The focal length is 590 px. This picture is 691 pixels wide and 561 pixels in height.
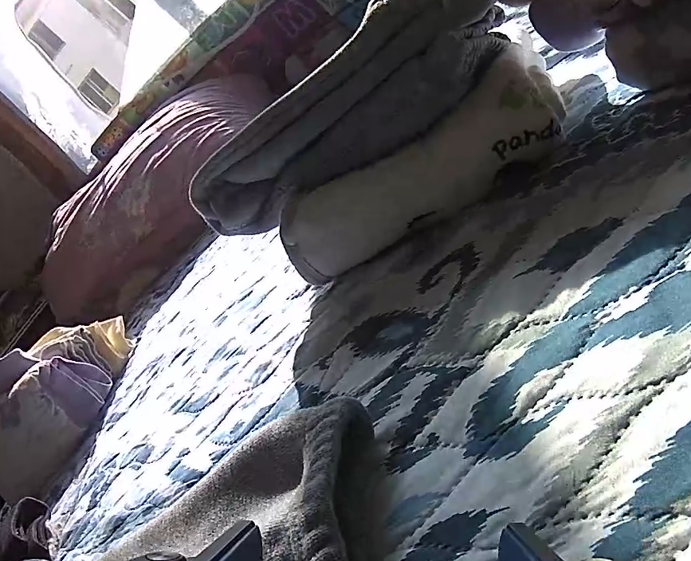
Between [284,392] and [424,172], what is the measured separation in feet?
0.507

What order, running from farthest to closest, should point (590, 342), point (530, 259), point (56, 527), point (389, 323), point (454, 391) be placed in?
point (56, 527)
point (389, 323)
point (530, 259)
point (454, 391)
point (590, 342)

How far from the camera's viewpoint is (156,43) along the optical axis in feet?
5.582

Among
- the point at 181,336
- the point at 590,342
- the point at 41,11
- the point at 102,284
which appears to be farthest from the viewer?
the point at 41,11

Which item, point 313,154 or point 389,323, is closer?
point 389,323

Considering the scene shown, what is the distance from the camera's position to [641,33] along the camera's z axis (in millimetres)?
279

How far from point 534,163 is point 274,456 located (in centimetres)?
21.3

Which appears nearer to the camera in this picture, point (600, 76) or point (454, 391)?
point (454, 391)

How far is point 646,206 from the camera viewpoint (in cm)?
22.2

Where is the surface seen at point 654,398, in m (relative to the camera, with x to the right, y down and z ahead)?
(0.088, 0.031, 0.151)

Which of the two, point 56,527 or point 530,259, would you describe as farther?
point 56,527

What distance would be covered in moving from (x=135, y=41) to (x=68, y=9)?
29.5 centimetres

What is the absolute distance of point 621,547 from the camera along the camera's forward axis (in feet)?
0.402

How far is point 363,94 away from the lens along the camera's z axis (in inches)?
13.90

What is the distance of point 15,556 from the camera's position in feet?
1.474

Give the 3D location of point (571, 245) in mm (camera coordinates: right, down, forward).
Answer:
(96, -17, 242)

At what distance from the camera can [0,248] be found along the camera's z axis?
2.073m

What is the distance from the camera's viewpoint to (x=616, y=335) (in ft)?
0.594

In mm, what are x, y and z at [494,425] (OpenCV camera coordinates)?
(51, 49, 195)

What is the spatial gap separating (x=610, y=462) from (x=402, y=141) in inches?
10.12

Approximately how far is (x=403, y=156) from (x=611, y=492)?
0.842 ft

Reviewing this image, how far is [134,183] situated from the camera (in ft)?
4.300

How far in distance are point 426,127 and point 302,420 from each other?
0.199 meters
